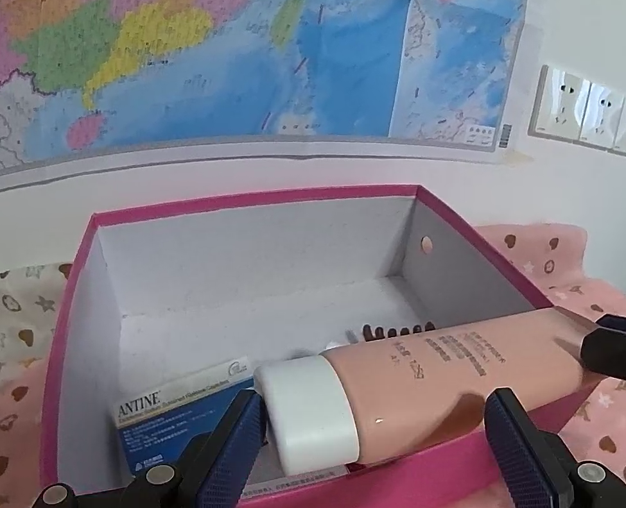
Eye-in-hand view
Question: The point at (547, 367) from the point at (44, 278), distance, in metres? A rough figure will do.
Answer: Approx. 0.39 m.

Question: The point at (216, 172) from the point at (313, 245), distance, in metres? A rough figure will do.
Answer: Approx. 0.11 m.

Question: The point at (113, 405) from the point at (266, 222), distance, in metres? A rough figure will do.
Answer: Approx. 0.19 m.

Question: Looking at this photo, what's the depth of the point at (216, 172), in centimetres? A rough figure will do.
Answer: Approx. 34 cm.

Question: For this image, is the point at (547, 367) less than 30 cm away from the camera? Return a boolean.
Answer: True

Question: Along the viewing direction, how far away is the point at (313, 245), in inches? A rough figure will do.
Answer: Approx. 14 in.

